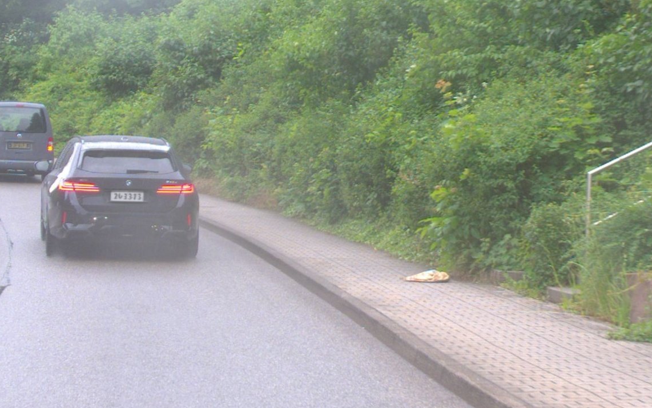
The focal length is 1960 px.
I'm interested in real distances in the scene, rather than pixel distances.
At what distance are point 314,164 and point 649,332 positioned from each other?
1808 centimetres

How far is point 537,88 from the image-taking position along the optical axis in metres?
22.2

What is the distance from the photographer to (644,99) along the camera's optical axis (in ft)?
67.8

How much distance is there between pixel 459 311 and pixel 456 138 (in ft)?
19.7

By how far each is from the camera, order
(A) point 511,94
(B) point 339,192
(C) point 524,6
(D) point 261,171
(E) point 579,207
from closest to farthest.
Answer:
(E) point 579,207 < (A) point 511,94 < (C) point 524,6 < (B) point 339,192 < (D) point 261,171

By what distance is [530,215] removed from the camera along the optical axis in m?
20.3

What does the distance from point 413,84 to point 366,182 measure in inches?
62.8

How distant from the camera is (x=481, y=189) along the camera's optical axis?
21485mm

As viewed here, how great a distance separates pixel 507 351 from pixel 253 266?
10036 millimetres

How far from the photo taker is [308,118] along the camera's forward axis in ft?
115

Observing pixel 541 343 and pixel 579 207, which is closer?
pixel 541 343

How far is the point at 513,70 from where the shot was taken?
1002 inches

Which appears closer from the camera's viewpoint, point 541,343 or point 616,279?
point 541,343

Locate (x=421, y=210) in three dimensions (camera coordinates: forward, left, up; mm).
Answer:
(24820, -1213, -73)

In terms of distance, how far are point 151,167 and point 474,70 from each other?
14.5 ft

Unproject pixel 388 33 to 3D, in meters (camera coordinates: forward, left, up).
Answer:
(28.29, -0.90, 2.45)

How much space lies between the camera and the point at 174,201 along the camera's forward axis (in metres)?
23.5

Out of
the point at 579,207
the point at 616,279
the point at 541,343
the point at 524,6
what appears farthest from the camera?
the point at 524,6

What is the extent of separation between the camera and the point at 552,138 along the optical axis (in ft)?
66.9

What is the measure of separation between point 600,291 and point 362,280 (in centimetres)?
334

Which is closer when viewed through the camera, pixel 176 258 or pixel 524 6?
pixel 176 258

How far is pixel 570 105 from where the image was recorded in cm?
2097

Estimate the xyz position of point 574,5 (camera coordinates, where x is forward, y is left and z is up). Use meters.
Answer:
(23.41, -2.98, 2.36)
